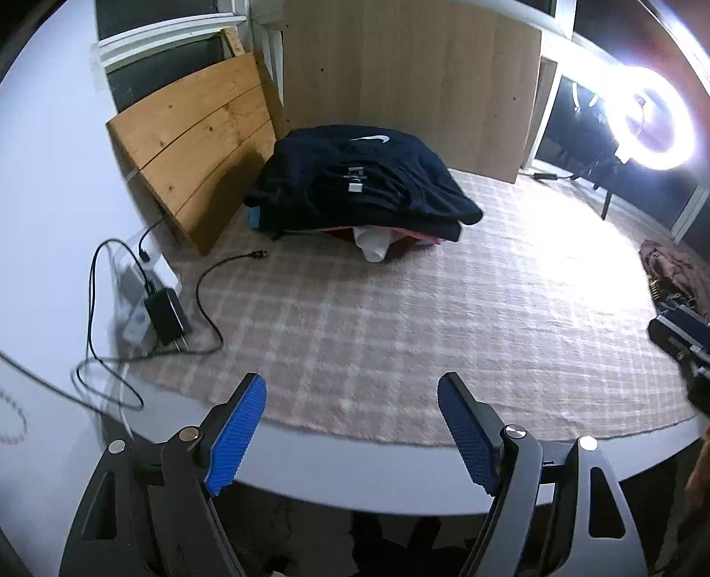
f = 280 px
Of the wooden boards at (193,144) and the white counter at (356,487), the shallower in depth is the white counter.
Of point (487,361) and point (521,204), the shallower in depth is point (487,361).
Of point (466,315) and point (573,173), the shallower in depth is point (466,315).
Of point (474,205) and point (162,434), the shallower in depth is point (162,434).
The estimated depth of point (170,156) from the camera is 0.308 m.
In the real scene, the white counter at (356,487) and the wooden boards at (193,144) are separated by 0.528 m, point to point.
